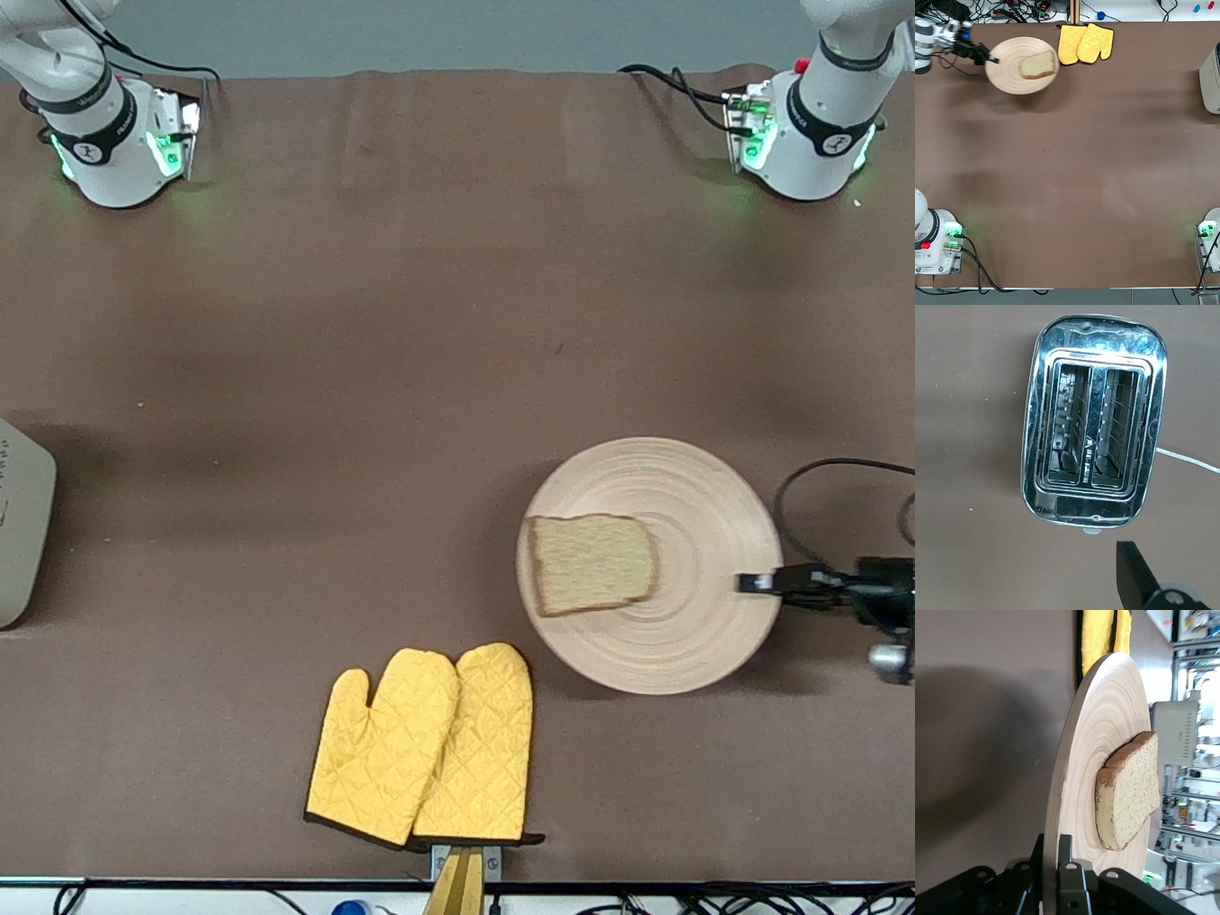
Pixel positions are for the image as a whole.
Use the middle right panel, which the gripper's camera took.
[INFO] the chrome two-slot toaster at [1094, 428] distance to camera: 15.8 inches
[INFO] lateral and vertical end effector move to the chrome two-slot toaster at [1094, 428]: Right by 3.1 inches, up by 0.9 inches
